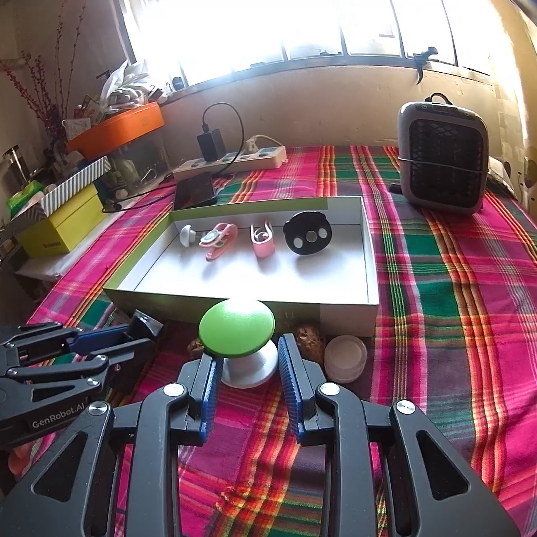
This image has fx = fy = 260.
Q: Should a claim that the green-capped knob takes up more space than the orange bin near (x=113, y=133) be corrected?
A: yes
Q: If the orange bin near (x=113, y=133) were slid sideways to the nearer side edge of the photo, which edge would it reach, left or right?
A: left
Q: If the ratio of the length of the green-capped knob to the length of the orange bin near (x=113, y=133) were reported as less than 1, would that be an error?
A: no
